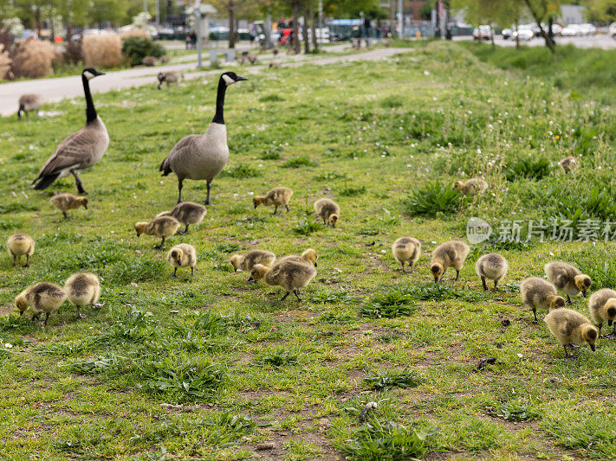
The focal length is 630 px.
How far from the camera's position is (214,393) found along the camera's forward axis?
16.9 feet

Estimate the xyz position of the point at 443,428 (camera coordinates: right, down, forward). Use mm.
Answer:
(964, 1415, 4518)

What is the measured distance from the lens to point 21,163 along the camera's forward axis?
14.9 meters

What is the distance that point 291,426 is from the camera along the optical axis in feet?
15.4

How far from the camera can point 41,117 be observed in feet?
69.8

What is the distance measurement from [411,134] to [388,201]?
523cm

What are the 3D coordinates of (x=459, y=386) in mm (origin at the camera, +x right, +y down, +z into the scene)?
(1232, 1267, 5145)

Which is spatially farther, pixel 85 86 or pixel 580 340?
pixel 85 86

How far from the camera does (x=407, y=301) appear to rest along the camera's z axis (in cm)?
681

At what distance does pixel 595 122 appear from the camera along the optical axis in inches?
618

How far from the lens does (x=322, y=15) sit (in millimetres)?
67679

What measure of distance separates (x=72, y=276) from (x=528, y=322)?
469 centimetres

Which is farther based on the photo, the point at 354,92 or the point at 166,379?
the point at 354,92

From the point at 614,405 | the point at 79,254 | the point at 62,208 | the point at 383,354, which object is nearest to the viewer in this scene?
the point at 614,405

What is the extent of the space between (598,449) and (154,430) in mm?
3085

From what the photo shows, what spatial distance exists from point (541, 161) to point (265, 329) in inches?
274

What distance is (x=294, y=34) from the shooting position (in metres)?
53.3

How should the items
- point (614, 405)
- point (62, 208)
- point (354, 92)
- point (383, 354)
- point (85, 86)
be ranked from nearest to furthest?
point (614, 405) → point (383, 354) → point (62, 208) → point (85, 86) → point (354, 92)

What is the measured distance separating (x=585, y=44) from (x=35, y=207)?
5584 cm

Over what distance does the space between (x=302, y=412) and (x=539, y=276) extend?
3723 mm

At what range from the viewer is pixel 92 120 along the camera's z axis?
12080 mm

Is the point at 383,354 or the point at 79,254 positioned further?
the point at 79,254

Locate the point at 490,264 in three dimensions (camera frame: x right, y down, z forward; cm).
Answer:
(198, 37, 687)
